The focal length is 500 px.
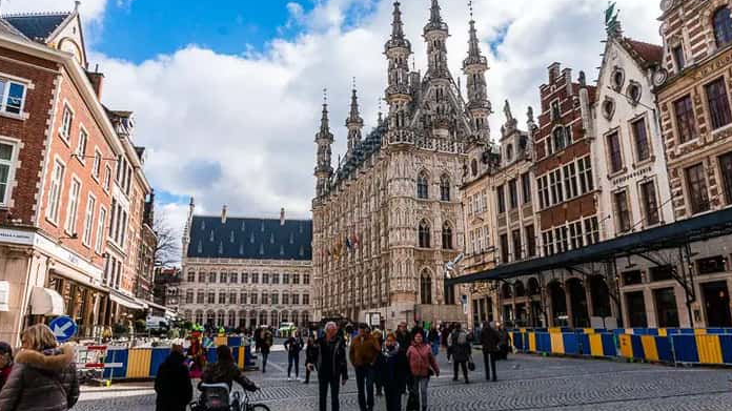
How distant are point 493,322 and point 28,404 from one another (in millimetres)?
31462

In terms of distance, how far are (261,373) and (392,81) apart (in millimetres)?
44378

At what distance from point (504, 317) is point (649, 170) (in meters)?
13.7

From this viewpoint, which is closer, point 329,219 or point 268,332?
point 268,332

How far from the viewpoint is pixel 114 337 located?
77.2ft

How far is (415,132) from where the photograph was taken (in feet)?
181

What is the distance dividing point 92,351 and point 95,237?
1102cm

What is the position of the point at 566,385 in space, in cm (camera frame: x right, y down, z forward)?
(495, 445, 1240)

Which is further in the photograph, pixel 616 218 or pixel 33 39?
pixel 616 218

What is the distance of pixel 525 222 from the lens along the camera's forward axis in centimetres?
3053

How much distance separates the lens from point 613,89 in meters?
24.8

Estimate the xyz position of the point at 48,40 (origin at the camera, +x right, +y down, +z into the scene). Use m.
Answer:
(-11.79, -6.14, 18.47)

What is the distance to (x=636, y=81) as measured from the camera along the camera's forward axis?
23.7m

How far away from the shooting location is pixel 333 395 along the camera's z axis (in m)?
8.37

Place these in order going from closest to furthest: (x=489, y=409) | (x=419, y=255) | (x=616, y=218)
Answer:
(x=489, y=409), (x=616, y=218), (x=419, y=255)

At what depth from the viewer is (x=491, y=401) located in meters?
10.5

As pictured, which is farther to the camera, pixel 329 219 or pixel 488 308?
pixel 329 219

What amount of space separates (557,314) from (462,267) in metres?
11.6

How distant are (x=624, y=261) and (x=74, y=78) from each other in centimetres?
2450

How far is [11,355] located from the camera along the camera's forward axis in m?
4.60

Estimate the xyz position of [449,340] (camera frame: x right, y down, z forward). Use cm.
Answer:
(343, 553, 2055)

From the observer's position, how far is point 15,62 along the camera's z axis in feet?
54.2

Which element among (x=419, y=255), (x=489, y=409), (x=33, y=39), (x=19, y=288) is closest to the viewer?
(x=489, y=409)
